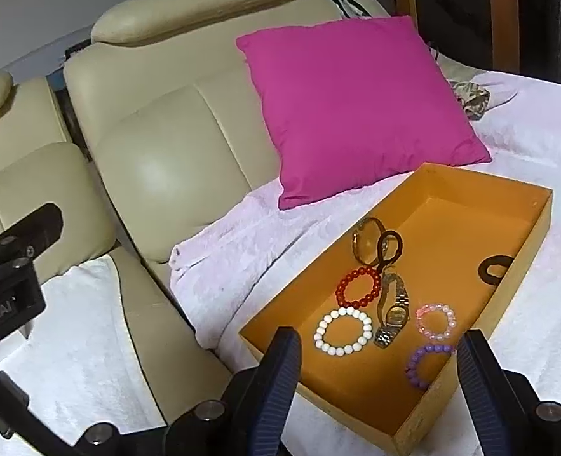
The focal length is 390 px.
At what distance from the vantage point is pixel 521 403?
0.071 metres

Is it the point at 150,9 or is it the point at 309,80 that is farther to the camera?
the point at 150,9

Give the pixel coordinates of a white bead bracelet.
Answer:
(342,331)

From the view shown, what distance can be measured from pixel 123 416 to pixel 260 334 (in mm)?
201

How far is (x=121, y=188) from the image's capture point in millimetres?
698

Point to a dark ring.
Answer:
(493, 270)

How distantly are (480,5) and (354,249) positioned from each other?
0.875 meters

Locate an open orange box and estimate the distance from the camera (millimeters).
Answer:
(452, 218), 502 millimeters

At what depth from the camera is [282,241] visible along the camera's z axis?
0.584 meters

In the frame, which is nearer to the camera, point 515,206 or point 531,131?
point 515,206

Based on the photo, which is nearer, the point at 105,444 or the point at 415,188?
the point at 105,444

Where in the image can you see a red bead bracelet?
(360, 286)

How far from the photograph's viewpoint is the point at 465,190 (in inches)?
19.78

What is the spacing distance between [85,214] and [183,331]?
38.9 cm

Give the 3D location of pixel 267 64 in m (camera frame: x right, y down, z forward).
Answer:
(-0.034, -0.298, 0.678)

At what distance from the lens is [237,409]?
86mm

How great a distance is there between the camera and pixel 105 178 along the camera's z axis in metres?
0.711

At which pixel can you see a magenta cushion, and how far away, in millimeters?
(363, 104), 631 millimeters

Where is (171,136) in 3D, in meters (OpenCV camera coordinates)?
(-0.207, -0.165, 0.694)

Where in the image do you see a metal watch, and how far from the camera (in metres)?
(393, 310), 0.398 metres

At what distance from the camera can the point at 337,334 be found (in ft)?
1.330

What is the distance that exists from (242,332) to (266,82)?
0.465 metres

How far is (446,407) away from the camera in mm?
298
